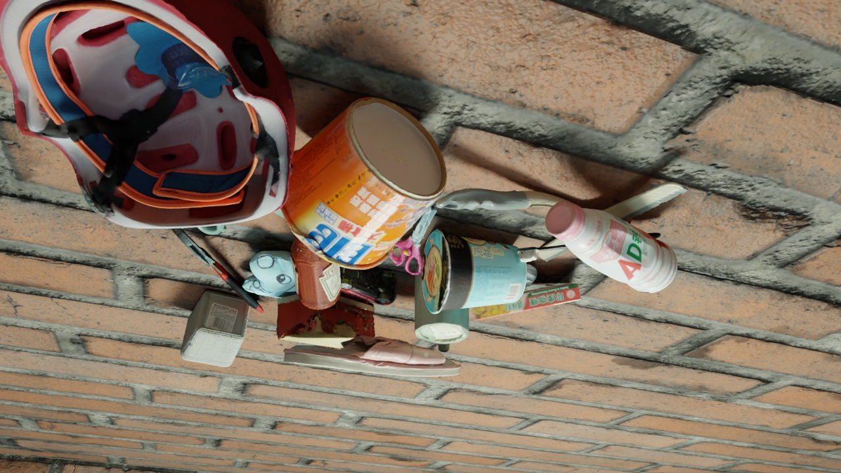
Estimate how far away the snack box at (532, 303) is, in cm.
89.9
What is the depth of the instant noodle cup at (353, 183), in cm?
60.3
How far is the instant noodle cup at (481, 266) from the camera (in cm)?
81.3
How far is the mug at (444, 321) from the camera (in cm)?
89.9
